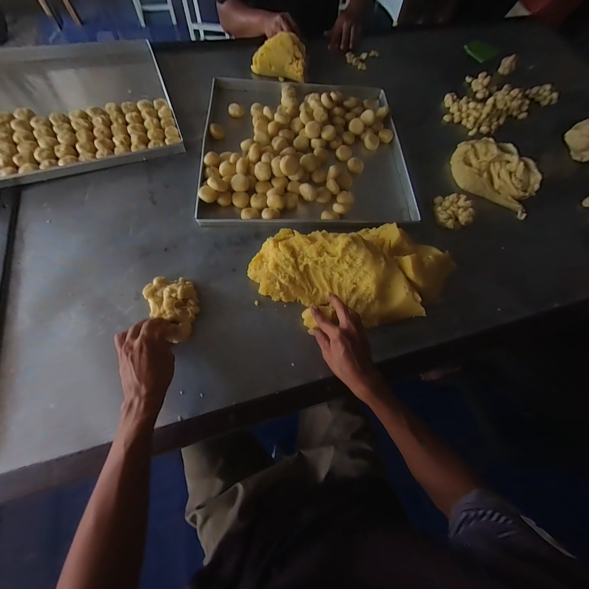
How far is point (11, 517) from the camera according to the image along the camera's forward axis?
3.521 ft

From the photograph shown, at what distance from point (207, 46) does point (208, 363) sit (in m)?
1.059

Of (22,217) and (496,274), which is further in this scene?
(496,274)

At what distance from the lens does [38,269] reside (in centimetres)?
52.1

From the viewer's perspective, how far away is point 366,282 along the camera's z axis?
48.4cm

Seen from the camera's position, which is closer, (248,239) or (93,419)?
(93,419)

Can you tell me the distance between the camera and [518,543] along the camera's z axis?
0.911 feet

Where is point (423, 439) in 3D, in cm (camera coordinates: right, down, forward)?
(18.8, 21.1, 37.6)

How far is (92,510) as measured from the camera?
292mm

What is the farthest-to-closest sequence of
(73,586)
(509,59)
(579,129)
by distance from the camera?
(509,59), (579,129), (73,586)

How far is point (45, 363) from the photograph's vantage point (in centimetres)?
44.3

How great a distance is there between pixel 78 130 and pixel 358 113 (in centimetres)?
73.8

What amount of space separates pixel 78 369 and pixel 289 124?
0.745 m

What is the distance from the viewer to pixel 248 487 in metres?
0.465

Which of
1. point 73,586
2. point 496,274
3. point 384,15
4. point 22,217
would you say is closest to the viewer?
point 73,586

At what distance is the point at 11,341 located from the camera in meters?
0.455

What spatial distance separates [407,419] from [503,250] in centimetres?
49.2

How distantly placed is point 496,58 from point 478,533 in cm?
135.7

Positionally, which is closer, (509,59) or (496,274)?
(496,274)

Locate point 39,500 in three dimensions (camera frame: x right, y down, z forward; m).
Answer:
(-1.131, 0.915, 1.135)

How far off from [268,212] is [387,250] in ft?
0.879

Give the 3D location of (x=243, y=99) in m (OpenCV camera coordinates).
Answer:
(-0.149, -0.573, 0.768)

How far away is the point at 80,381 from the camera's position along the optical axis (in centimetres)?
43.7
